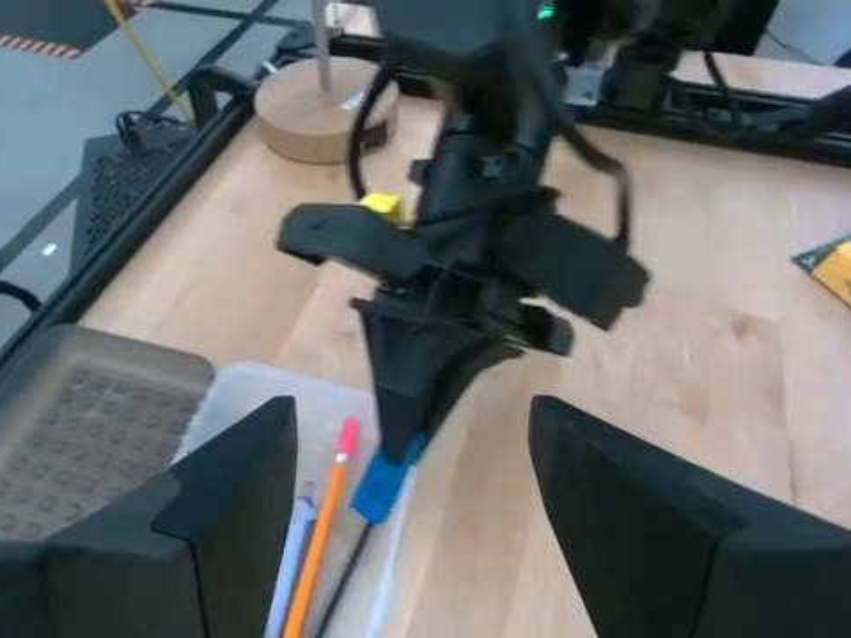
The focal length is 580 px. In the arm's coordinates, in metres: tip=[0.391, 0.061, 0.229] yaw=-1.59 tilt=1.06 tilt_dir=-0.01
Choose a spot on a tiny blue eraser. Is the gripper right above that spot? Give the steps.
Tiny blue eraser: at (383, 488)
Going straight down, the gripper lands: below the image
Error right in the image ≈ -0.006 m
Error up in the image ≈ 0.064 m
Image right, in the arm's axes = (cos(yaw), sin(yaw)) = (cos(-1.59), sin(-1.59)) = (-0.019, -1.000)
Image up, in the arm's axes = (-sin(yaw), cos(yaw)) = (1.000, -0.019)
Move = error right × image right + error up × image up = -0.006 × (-0.019, -1.000) + 0.064 × (1.000, -0.019) = (0.064, 0.005) m
New position = tip + move = (0.391, 0.061) + (0.064, 0.005) = (0.455, 0.066) m
Distance to move = √(0.064² + 0.005²) = 0.064 m
Lined up (within 0.02 m)? 0.064 ≥ 0.02, so no
